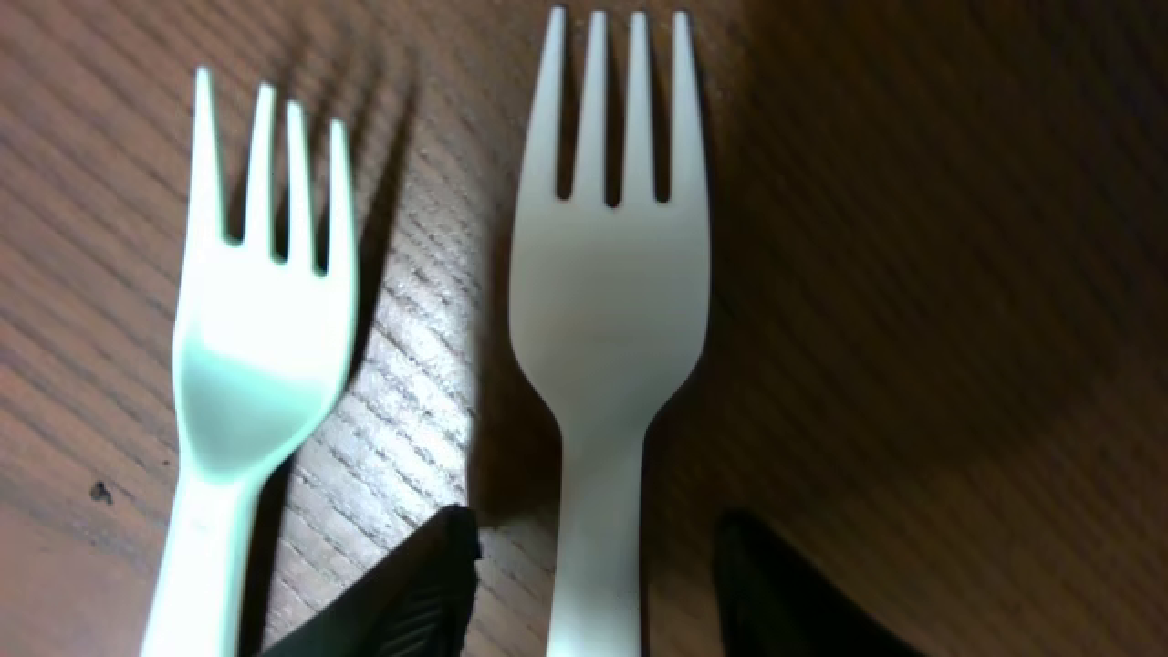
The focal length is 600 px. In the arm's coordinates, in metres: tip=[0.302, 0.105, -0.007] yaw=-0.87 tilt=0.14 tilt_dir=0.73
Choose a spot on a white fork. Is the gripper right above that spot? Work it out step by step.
White fork: at (610, 263)
Going straight down, the gripper lands at: (583, 538)
Offset right in the picture ≈ 0.003 m
Offset up in the picture ≈ 0.046 m
Picture right, in the arm's axes = (cos(yaw), sin(yaw)) = (cos(-0.87), sin(-0.87)) = (0.645, -0.764)
Picture up, in the arm's axes = (-sin(yaw), cos(yaw)) = (0.764, 0.645)
Move = offset right × picture right + offset up × picture up = 0.003 × (0.645, -0.764) + 0.046 × (0.764, 0.645) = (0.037, 0.027) m
Target = tip + move = (0.302, 0.105) + (0.037, 0.027) = (0.339, 0.132) m
Length of the move = √(0.037² + 0.027²) = 0.046 m
Lined up (within 0.02 m)? 0.046 ≥ 0.02, so no
